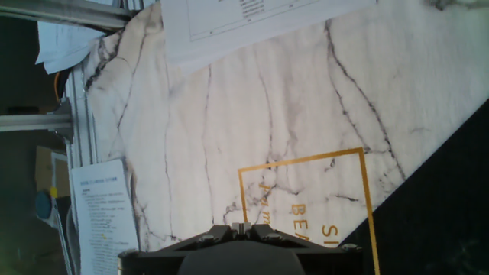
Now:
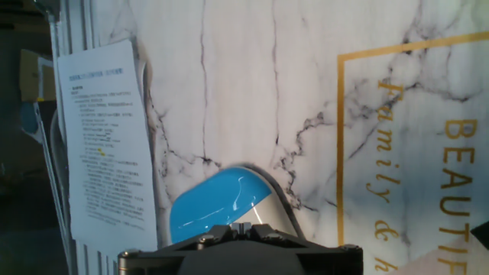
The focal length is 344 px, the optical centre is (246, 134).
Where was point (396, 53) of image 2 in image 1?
[264, 168]
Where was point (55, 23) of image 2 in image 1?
[70, 145]
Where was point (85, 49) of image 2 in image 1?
[91, 163]
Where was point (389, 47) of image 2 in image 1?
[260, 165]
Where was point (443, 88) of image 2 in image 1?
[287, 187]
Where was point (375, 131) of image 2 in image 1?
[261, 212]
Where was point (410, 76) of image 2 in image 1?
[272, 181]
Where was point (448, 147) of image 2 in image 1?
[295, 220]
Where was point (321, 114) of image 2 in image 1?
[234, 203]
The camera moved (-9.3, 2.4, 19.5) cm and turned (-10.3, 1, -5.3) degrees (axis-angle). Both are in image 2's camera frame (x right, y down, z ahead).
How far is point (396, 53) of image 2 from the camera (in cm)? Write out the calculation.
Same point in image 1: (264, 168)
Lens distortion: small
With the camera's turn undone = (264, 168) rotated by (10.3, -1, 5.3) degrees = (258, 107)
Disparity in x = 258 - 396 = -138 px
Pixels from centre = 258 - 246 = 12 px
Depth = (focal length × move right - pixels from centre × move ahead) / disparity = (344 × (-9.3) - 12 × 19.5) / (-138) = (-3199.2 - 234) / (-138) = -3433.2 / (-138) = 24.9 cm
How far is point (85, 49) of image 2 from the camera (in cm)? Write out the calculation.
Same point in image 1: (91, 163)
Lens distortion: small
With the camera's turn undone = (91, 163) rotated by (10.3, -1, 5.3) degrees = (84, 86)
Disparity in y = 86 - 49 = 37 px
Pixels from centre = 86 - 134 = -48 px
Depth = (focal length × move down - pixels from centre × move ahead) / disparity = (344 × 2.4 - (-48) × 19.5) / 37 = (825.6 - (-936)) / 37 = 1761.6 / 37 = 47.6 cm
